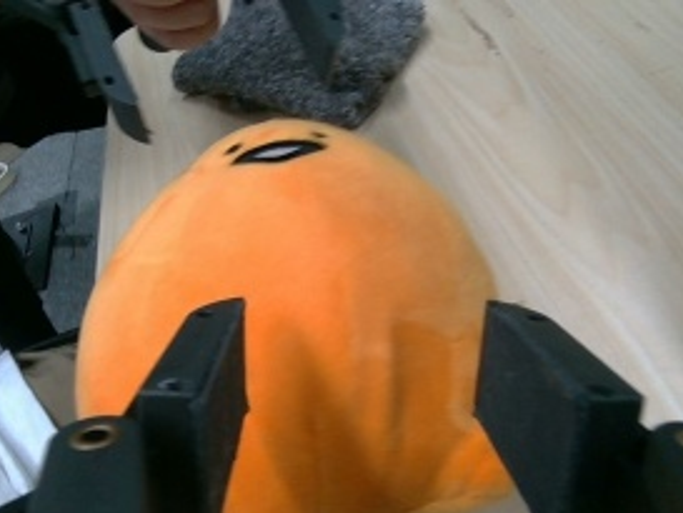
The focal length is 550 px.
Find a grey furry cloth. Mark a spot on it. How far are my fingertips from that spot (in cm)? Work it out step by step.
Where the fingertips would meet: at (353, 331), depth: about 11.2 cm
Grey furry cloth: at (248, 68), depth: about 33.6 cm
Ahead = object depth - fingertip depth = 33.6 - 11.2 = 22.4 cm
Right of the fingertips: about -4.7 cm
Down from the fingertips: about -15.0 cm
Straight-line distance = sqrt(ahead^2 + right^2 + down^2) = sqrt(22.4^2 + (-4.7)^2 + (-15.0)^2) = 27.4 cm
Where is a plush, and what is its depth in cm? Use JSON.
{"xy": [301, 226], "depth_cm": 13.5}
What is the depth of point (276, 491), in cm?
12.5
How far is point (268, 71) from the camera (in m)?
0.331
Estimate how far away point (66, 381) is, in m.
0.353
